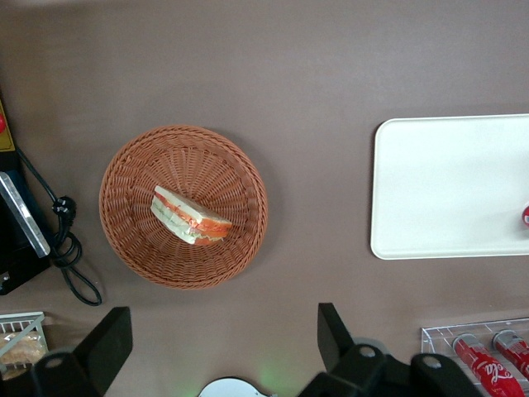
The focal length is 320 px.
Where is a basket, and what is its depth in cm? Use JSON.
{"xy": [125, 239], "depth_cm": 58.1}
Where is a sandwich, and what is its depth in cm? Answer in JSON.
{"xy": [190, 217], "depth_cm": 49.3}
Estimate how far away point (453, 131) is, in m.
0.571
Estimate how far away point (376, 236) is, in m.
0.619
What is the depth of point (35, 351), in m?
0.660
